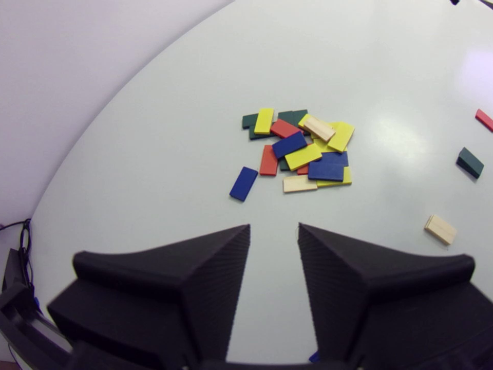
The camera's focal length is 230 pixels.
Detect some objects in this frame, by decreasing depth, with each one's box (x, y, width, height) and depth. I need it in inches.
dark green wooden block: [242, 114, 16, 16], 13.2 in
yellow wooden block: [254, 108, 20, 26], 12.5 in
red wooden block: [271, 119, 30, 19], 12.2 in
red wooden block: [259, 145, 19, 31], 11.6 in
blue wooden block: [230, 166, 28, 35], 11.5 in
blue wooden block: [272, 132, 35, 27], 11.4 in
yellow wooden block: [328, 122, 26, 31], 11.4 in
beige wooden block: [304, 116, 32, 26], 11.4 in
yellow wooden block: [285, 143, 36, 28], 11.2 in
blue wooden block: [317, 152, 32, 14], 11.0 in
yellow wooden block: [283, 175, 34, 18], 11.0 in
blue wooden block: [308, 161, 36, 21], 10.8 in
yellow wooden block: [317, 166, 35, 22], 10.5 in
beige wooden block: [425, 215, 32, 30], 8.3 in

